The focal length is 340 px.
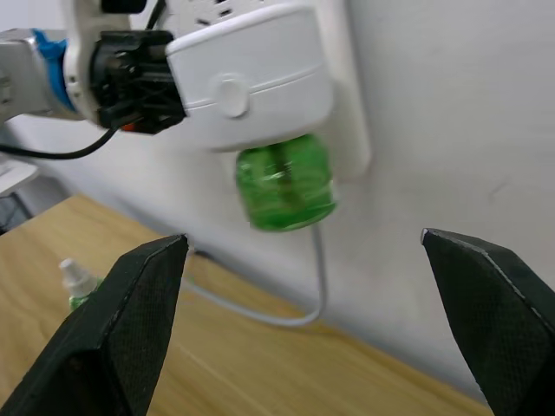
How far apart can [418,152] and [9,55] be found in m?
0.26

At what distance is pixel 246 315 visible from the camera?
0.34 metres

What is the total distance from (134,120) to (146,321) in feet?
0.53

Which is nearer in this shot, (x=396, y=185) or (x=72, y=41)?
(x=72, y=41)

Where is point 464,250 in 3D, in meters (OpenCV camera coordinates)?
(0.045, 0.011, 0.081)

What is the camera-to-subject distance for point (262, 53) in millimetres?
105

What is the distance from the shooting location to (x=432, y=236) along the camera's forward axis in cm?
9.7

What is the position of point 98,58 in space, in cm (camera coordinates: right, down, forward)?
(-10.4, -8.5, 19.4)

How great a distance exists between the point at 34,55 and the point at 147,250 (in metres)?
0.20

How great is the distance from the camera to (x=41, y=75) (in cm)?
20.9

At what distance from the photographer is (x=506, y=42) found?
156 millimetres

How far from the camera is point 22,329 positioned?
14.86 inches

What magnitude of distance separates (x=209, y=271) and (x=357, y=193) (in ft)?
0.72

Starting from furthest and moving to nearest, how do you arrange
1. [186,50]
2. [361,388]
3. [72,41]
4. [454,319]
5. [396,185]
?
[361,388], [396,185], [72,41], [186,50], [454,319]

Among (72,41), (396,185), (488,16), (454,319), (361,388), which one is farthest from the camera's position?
(361,388)

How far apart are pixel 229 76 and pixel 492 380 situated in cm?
10.5

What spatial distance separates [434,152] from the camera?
0.21 m

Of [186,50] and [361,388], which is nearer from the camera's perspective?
[186,50]

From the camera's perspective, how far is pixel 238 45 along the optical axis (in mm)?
104

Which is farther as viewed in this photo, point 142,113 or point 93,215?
point 93,215

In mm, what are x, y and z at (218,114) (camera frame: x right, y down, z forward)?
(-20, -30, 115)

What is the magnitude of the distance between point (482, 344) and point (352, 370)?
24.7 cm

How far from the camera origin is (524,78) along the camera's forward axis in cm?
16.1
